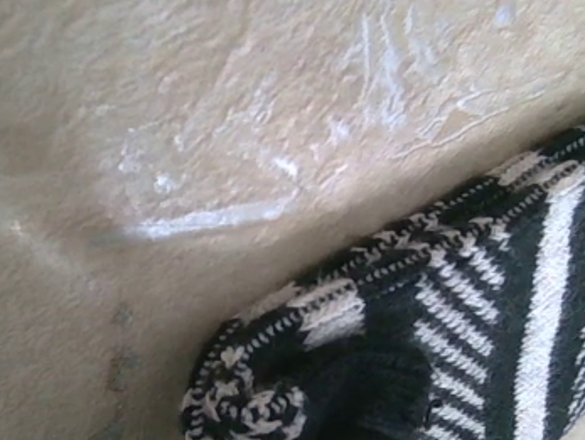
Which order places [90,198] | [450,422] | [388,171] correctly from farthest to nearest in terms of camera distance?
[450,422], [388,171], [90,198]

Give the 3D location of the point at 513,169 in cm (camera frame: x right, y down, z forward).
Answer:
(3.3, -0.7, 10.1)

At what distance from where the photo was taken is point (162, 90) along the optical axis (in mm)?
64

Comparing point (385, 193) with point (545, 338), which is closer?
point (385, 193)

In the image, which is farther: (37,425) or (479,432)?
(479,432)

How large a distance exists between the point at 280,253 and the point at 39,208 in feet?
0.105

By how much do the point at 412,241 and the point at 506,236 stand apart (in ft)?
0.048

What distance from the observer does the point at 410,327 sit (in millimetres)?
93

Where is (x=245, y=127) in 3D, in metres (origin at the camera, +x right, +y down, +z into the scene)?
(-0.005, -0.010, 0.072)

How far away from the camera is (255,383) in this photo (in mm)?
79

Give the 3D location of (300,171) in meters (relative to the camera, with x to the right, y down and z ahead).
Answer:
(0.001, -0.006, 0.080)

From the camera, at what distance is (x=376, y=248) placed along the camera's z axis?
0.091 meters

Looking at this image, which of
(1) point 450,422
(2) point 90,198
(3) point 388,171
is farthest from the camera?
(1) point 450,422

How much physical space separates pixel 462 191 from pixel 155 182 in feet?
0.161

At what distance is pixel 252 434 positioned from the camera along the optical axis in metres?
0.074

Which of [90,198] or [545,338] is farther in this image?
[545,338]

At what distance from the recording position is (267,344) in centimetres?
8.0

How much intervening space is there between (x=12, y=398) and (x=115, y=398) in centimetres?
1.3

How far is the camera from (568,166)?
0.100 m

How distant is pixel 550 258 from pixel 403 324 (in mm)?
29

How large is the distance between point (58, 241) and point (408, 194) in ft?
0.161

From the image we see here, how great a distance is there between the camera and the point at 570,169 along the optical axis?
0.099 meters

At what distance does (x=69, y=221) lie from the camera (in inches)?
2.57
